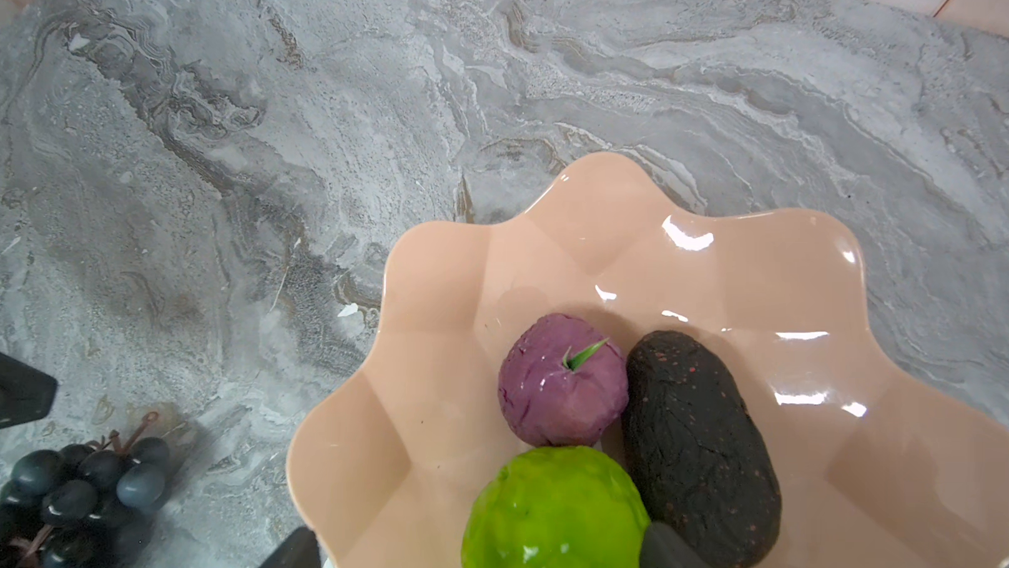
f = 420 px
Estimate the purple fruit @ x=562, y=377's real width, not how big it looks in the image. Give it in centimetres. My estimate is 5 centimetres.
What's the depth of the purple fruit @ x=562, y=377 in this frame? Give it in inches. It's roughly 7 inches from the lens.
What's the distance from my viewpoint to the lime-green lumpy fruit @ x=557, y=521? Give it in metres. Somewhere near 0.13 metres.
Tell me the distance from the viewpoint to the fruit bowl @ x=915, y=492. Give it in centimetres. I'd estimate 15 centimetres.
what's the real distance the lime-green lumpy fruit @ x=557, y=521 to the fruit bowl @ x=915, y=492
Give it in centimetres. It's about 14 centimetres.
